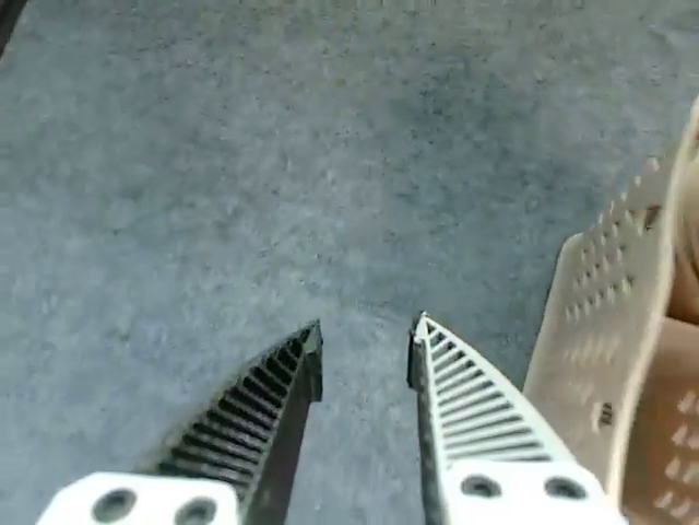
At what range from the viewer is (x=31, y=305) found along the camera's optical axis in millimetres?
341

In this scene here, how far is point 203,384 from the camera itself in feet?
1.008

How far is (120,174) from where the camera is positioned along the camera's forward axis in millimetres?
353

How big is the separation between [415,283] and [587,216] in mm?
108

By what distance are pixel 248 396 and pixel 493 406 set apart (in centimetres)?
4.9

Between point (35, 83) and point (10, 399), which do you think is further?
point (35, 83)

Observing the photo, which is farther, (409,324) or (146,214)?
(146,214)

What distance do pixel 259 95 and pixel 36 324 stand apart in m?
0.219

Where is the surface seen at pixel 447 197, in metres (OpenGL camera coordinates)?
(0.061, 0.042, -0.309)

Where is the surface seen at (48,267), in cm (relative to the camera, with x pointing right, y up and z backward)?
(-21.0, -0.2, -34.5)

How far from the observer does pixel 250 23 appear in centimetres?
36.5

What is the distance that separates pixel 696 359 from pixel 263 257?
0.823 ft

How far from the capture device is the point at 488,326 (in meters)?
0.287

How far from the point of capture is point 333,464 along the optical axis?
0.931 ft

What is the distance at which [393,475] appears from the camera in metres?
0.277

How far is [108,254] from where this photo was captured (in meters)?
0.340

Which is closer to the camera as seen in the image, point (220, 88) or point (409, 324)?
point (409, 324)

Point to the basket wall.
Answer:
(612, 360)
